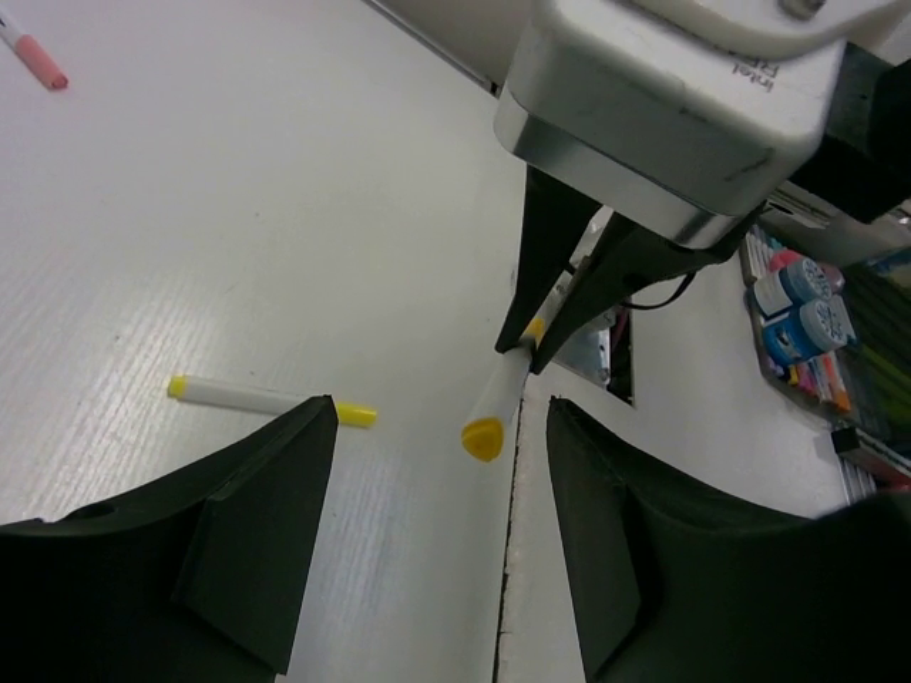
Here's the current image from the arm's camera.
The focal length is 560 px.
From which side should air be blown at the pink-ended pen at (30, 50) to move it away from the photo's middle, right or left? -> right
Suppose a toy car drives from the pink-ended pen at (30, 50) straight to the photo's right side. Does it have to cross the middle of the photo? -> yes
